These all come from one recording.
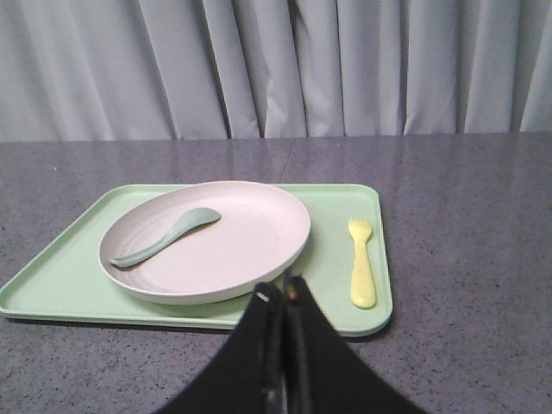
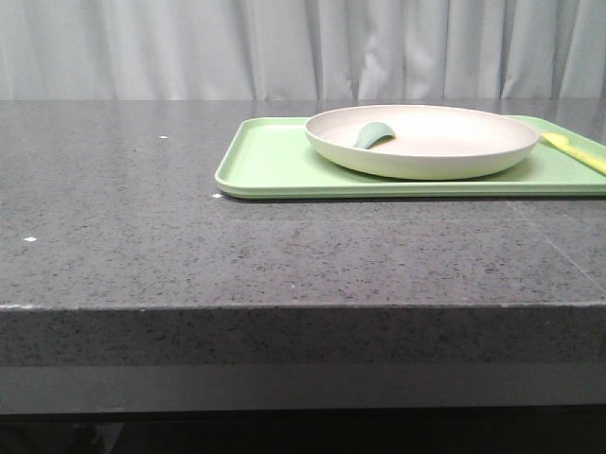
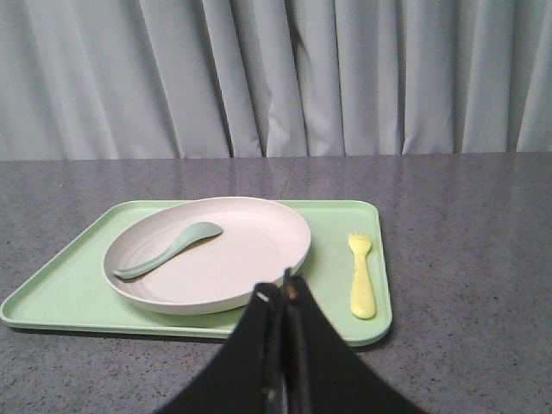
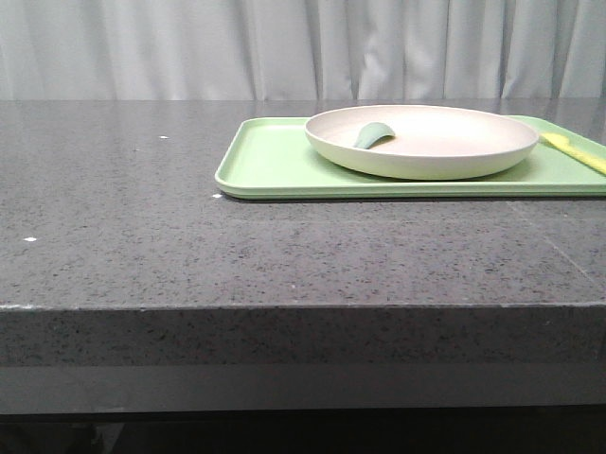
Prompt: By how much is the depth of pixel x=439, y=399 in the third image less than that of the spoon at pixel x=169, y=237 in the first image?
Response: 0.18 metres

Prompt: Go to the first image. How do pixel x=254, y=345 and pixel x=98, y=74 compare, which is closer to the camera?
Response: pixel x=254, y=345

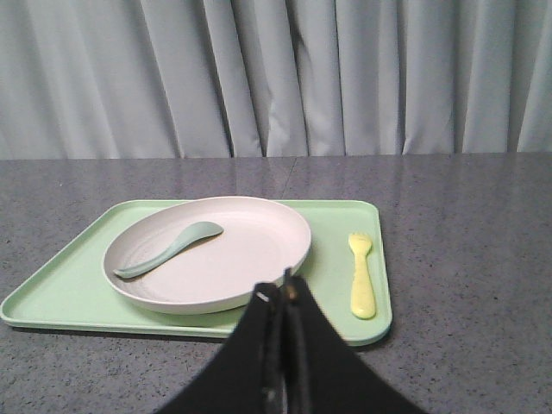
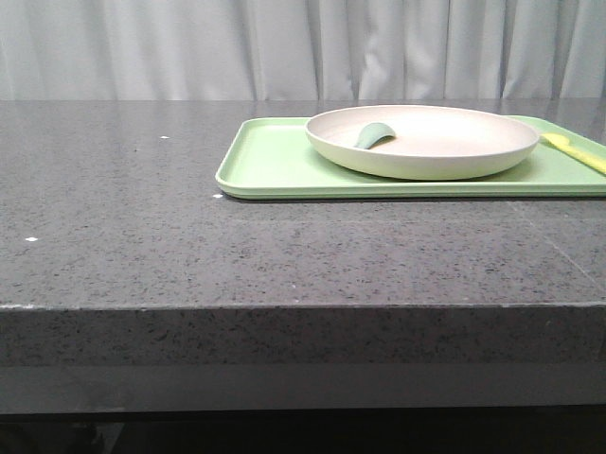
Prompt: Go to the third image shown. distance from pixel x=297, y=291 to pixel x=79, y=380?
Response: around 0.32 metres

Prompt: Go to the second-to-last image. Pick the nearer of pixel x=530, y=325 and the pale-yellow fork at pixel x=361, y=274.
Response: pixel x=530, y=325

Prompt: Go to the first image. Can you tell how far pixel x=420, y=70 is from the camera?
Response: around 0.70 metres

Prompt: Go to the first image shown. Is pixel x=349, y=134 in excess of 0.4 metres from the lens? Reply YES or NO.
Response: YES

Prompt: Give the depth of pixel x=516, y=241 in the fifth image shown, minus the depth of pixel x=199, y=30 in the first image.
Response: -0.26 metres

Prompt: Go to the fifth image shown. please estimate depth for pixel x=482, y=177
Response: around 0.65 metres

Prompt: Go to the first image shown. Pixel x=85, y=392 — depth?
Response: around 0.32 metres

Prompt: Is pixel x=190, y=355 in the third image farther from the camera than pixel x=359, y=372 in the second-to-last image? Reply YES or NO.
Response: YES

